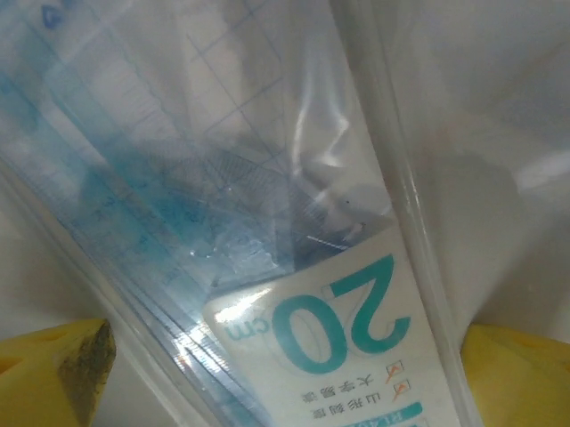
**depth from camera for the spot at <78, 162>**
74 millimetres

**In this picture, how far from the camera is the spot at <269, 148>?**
71 millimetres

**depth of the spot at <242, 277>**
84 millimetres

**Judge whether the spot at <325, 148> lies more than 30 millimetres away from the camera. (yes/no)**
Yes

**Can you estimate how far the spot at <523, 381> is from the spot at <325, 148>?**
63 millimetres

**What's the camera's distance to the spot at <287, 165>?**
72 millimetres

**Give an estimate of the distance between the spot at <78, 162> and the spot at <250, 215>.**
38 millimetres

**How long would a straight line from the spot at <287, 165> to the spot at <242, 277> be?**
30 millimetres

